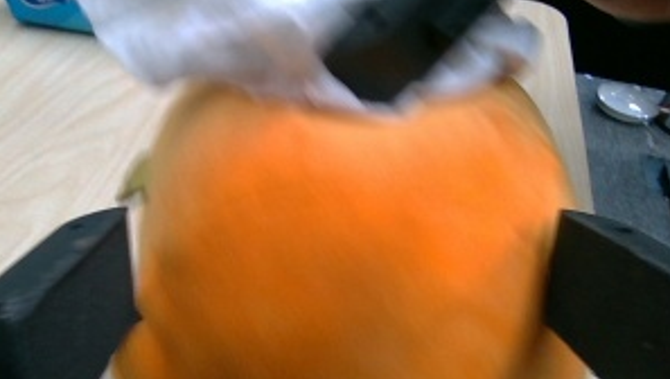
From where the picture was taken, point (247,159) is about 9.1 cm away.
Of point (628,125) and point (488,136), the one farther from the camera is point (628,125).
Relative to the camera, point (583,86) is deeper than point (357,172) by 156.6 cm.
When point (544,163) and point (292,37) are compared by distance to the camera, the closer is point (292,37).
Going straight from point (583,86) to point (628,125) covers 20.5 cm.
